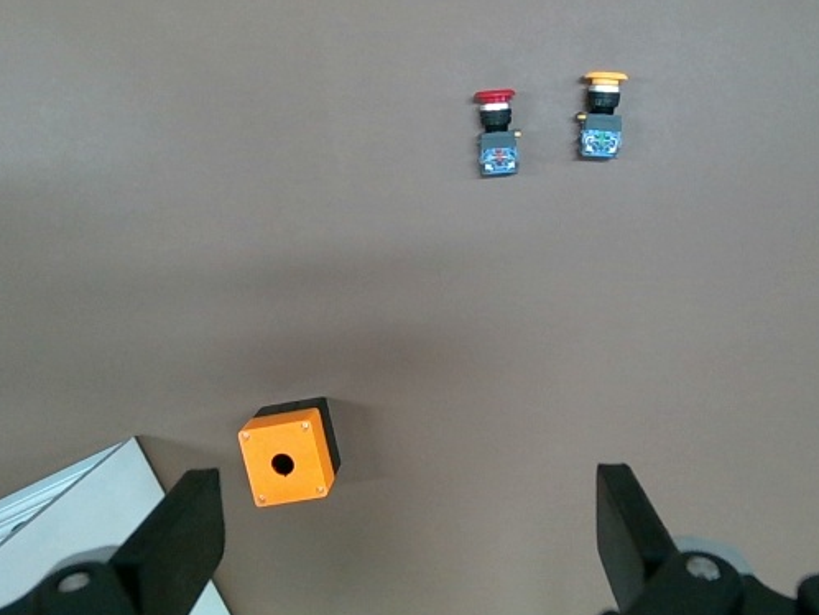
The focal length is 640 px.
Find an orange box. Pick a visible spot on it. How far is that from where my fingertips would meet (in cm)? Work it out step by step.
Where the fingertips would meet: at (409, 477), depth ≈ 16.4 cm
Orange box: at (288, 444), depth ≈ 59.3 cm
Forward = object depth − fingertip depth = 59.3 − 16.4 = 42.9 cm
Right of the fingertips ≈ -14.1 cm
Down from the fingertips ≈ 12.6 cm
Total distance = √(forward² + right² + down²) = √(42.9² + (-14.1)² + 12.6²) = 46.9 cm
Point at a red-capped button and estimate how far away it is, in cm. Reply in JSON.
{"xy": [489, 96], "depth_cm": 57.8}
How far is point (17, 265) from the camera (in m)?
0.65
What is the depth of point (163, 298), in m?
0.65
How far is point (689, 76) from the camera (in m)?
0.59
